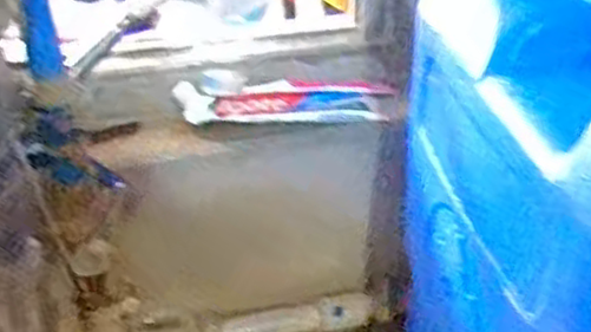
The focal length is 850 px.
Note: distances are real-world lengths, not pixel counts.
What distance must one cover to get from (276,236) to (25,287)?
221 millimetres

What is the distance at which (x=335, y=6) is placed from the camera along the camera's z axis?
893mm

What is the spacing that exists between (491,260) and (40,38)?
0.327 m

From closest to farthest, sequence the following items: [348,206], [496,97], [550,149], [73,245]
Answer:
[550,149] → [496,97] → [73,245] → [348,206]

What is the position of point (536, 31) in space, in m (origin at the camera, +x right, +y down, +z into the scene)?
(0.146, -0.082, 0.511)

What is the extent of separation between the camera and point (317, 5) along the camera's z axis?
897 millimetres

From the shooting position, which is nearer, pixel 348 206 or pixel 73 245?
pixel 73 245

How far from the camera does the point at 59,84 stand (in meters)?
0.616

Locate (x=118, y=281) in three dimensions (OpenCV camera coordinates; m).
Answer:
(-0.152, 0.100, 0.737)

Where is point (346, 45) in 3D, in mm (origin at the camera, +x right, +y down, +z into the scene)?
(45, -106, 752)

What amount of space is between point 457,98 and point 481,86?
5.3 centimetres

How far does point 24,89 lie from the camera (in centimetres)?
59.6

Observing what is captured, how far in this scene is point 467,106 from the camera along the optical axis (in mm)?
534

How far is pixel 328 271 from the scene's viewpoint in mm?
808

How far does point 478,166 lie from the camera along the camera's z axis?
20.64 inches

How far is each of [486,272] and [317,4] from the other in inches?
17.91

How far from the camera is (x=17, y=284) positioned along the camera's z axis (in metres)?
0.691

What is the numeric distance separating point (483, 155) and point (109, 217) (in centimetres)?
33.2

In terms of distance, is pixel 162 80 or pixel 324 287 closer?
pixel 162 80

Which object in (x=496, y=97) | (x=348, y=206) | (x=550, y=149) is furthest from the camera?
(x=348, y=206)

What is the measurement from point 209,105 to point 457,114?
24.3 cm

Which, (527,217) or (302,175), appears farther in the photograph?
(302,175)

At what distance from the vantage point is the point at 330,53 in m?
0.750
